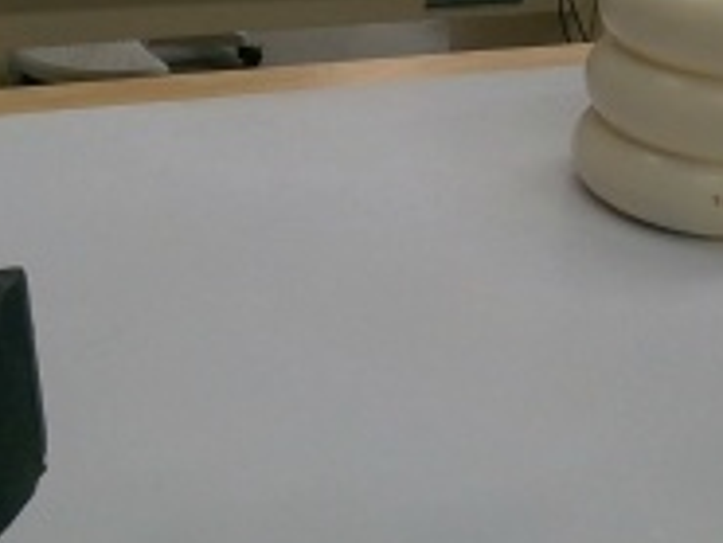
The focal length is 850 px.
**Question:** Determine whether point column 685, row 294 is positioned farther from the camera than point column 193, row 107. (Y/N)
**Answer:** N.

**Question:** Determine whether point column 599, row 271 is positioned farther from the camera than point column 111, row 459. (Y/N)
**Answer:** Y.

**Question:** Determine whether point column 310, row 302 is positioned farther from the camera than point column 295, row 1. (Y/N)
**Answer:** N.

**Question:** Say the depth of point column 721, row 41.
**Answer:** 0.293 m.

